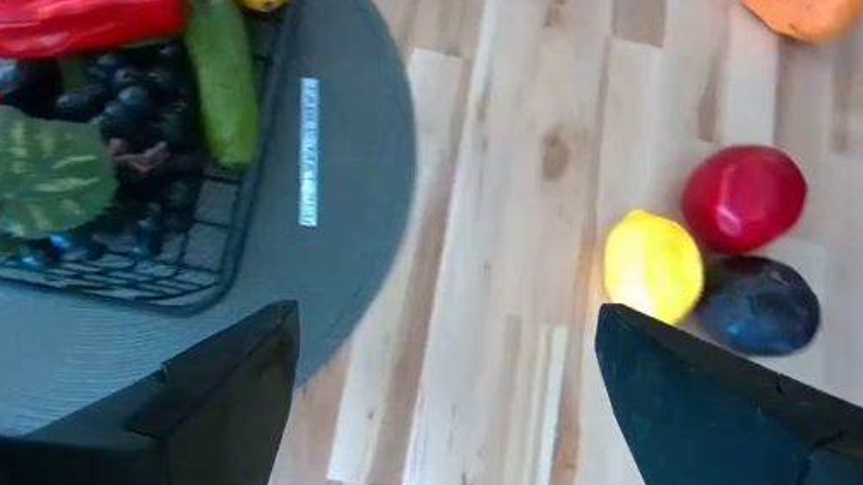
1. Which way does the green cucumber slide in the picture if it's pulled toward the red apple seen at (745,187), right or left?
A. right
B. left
A.
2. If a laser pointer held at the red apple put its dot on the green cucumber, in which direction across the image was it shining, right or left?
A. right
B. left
B.
